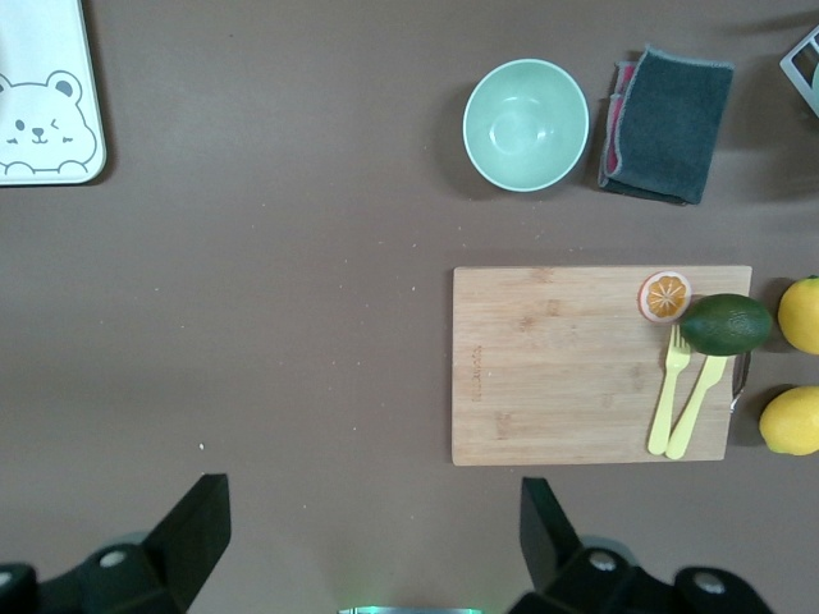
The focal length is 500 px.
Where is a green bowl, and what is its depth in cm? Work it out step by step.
Location: (527, 111)
Edge pixels: (525, 59), (525, 191)
Apparent size = 191 - 59 = 132 px
Real size ≈ 12.2 cm
Distance from the camera = focal length * real size / apparent size = 500 * 12.2 / 132 = 46.2 cm
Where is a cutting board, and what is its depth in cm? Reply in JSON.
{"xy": [558, 358], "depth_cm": 56.5}
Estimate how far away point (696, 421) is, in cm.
58.3
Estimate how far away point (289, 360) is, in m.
0.58
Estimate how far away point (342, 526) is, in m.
0.63
